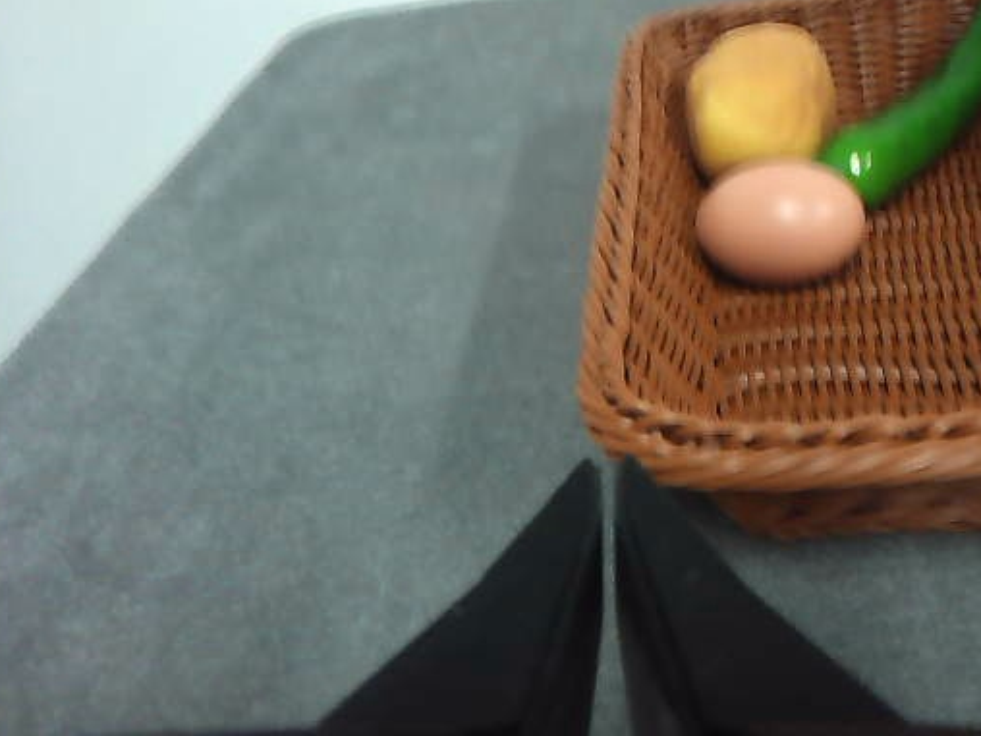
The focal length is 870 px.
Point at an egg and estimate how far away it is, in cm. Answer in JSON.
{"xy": [781, 221], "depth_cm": 30.1}
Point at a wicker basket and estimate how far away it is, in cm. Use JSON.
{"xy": [904, 391], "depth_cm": 27.5}
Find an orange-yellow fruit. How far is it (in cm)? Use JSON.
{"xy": [759, 95], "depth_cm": 34.2}
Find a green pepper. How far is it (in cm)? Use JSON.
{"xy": [933, 109], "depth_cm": 35.6}
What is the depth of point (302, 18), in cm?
71.5
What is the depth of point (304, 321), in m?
0.372
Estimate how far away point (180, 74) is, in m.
0.737
